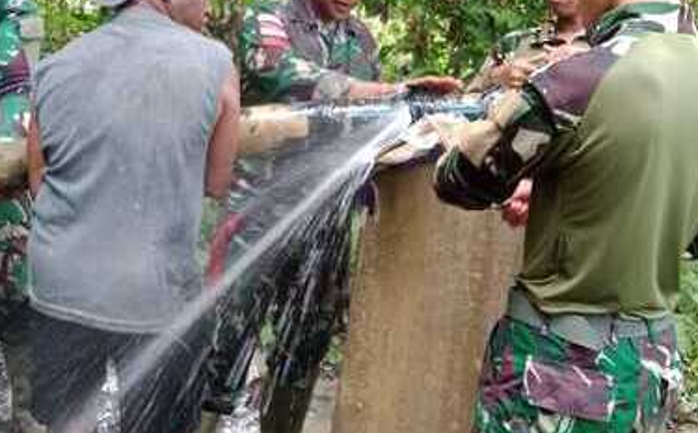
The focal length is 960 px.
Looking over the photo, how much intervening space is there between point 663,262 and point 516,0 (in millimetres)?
3390

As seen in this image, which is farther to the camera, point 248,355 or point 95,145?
point 248,355

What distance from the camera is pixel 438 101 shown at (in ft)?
9.27

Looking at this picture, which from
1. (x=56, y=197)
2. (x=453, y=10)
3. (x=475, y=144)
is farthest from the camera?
(x=453, y=10)

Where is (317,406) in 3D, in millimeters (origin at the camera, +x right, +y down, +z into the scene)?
(-147, 890, 4545)

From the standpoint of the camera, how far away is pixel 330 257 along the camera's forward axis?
11.6 ft

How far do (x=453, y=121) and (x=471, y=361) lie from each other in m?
0.75

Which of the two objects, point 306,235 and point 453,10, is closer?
point 306,235

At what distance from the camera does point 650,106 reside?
1.94 metres

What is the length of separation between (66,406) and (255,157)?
0.90 meters

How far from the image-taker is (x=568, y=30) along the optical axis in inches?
148

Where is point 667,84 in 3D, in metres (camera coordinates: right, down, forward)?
(0.65, -0.27, 1.95)

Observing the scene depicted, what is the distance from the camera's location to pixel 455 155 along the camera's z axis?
2.06m

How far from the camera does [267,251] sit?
3.31 m

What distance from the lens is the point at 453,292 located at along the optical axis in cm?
270

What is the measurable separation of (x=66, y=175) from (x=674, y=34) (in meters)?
1.47

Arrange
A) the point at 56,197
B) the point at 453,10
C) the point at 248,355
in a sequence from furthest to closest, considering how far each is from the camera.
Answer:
1. the point at 453,10
2. the point at 248,355
3. the point at 56,197

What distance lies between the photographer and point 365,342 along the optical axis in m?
2.77

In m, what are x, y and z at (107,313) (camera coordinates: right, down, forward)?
(-0.60, 0.24, 2.40)

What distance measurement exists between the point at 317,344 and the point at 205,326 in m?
1.03

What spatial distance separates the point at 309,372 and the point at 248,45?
4.22ft

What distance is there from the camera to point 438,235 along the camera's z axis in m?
2.66

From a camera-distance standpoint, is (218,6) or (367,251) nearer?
(367,251)
